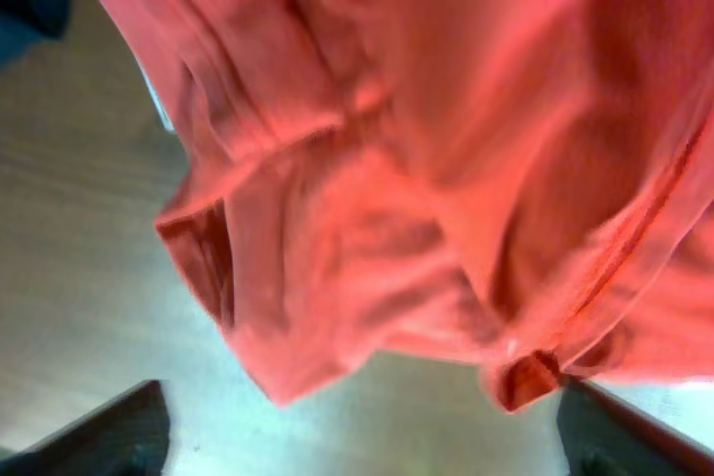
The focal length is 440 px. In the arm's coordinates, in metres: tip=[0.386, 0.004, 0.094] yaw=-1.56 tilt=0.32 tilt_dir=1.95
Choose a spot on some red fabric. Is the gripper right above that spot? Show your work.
Red fabric: pixel (491, 191)
Spot straight below the gripper: (434, 218)
Error right in the picture ≈ 0.018 m
Error up in the picture ≈ 0.017 m
Picture right, in the arm's axes = (cos(yaw), sin(yaw)) = (cos(-1.56), sin(-1.56)) = (0.011, -1.000)
Picture up, in the arm's axes = (-sin(yaw), cos(yaw)) = (1.000, 0.011)
Move = error right × picture right + error up × picture up = 0.018 × (0.011, -1.000) + 0.017 × (1.000, 0.011) = (0.017, -0.018) m
New position = tip + move = (0.386, 0.004) + (0.017, -0.018) = (0.403, -0.014) m
Length of the move = √(0.017² + (-0.018)²) = 0.025 m
Lined up (within 0.02 m)? 0.025 ≥ 0.02, so no
